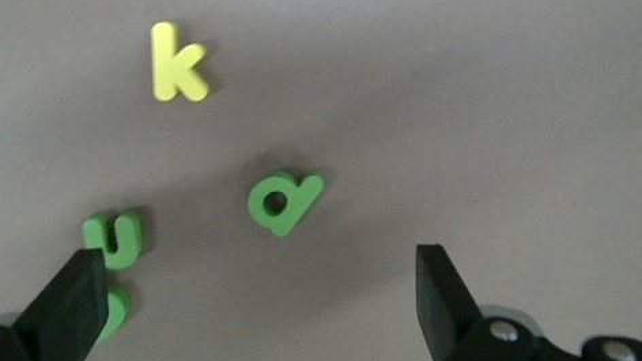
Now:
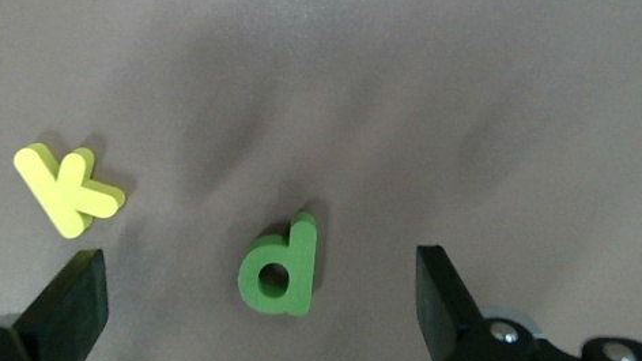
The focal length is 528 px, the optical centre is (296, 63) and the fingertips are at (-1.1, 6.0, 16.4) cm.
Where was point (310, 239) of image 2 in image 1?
[315, 190]
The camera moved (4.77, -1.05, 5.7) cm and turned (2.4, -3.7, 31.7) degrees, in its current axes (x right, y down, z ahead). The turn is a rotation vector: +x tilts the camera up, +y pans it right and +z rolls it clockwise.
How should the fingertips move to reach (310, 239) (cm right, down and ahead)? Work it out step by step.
Same point in image 1: (315, 190)
Lens distortion: small
Corrected for the turn = (315, 190) rotated by (-2.4, 3.7, -31.7) degrees = (419, 175)
Shift in x = 419 - 310 = 109 px
Pixels from centre = 419 - 296 = 123 px
Depth = (focal length · move right - pixels from centre · move ahead) / shift = (528 · 4.77 - 123 · 5.7) / 109 = (2518.56 - 701.1) / 109 = 1817.46 / 109 = 16.7 cm
Right of the camera = (x - centre x) · depth / focal length = (310 - 296) · 16.7 / 528 = 0.4 cm
Down from the camera = (y - centre y) · depth / focal length = (239 - 63) · 16.7 / 528 = 5.6 cm
Offset = (right, down, depth) - fingertips = (0.4, 5.6, 16.7) - (-1.1, 6.0, 16.4) = (1.5, -0.4, 0.3) cm
Is that point where the fingertips would close? yes
